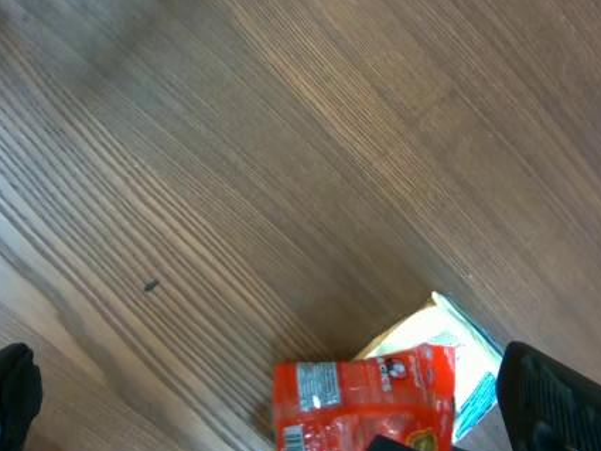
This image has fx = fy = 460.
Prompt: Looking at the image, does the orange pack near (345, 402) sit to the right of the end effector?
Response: Yes.

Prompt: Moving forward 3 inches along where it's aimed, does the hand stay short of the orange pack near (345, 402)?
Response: Yes.

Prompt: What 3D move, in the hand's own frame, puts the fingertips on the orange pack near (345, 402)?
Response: 2.3 inches to the right, 8.4 inches down and 6.9 inches forward.

